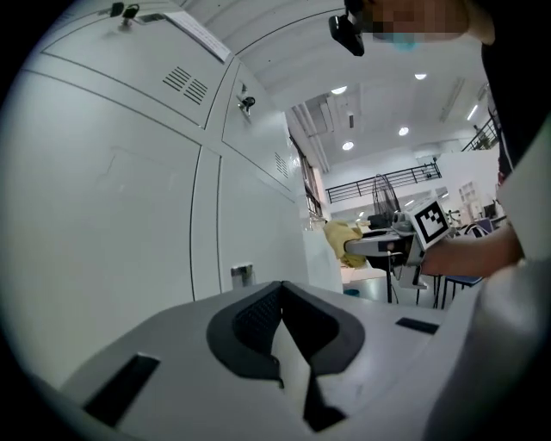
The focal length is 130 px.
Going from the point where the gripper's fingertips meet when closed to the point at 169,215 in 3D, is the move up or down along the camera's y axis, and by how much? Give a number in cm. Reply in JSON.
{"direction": "up", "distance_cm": 5.7}

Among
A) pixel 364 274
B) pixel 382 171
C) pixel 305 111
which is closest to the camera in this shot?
pixel 364 274

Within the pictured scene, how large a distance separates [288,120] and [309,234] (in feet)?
12.732

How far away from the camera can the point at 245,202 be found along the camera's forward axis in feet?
0.637

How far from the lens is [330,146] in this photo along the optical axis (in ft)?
14.715

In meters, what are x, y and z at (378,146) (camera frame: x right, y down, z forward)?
(4.118, -3.001, 4.121)

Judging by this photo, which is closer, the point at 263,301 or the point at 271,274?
the point at 263,301

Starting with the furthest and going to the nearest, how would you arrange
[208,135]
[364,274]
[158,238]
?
[364,274], [208,135], [158,238]

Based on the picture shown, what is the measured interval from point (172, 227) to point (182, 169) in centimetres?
6.2

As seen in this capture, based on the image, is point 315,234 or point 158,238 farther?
point 315,234

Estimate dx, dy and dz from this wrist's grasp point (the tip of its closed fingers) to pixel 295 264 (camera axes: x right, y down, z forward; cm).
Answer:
(3.6, 5.7, 19.7)

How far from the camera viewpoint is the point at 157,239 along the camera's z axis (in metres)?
0.084

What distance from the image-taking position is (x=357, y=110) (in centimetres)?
297.0

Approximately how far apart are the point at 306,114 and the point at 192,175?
4.280 m

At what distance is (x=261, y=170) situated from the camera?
25.8 cm

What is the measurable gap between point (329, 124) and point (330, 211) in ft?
10.791

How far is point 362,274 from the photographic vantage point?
104.57 inches

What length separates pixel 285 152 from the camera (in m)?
0.426

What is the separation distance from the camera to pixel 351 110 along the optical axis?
300.2cm

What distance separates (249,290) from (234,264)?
0.071 metres

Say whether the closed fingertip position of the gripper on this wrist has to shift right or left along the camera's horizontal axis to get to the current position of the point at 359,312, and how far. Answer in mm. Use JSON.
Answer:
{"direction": "right", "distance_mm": 37}

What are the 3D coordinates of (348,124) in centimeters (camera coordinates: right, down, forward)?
(239.0, -324.8, 350.7)

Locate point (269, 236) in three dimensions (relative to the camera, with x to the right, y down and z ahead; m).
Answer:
(-0.014, 0.030, 0.234)

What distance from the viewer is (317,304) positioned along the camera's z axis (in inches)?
2.71

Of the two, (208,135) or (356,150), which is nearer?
(208,135)

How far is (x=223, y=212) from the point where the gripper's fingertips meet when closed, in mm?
107

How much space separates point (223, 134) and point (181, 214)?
0.481ft
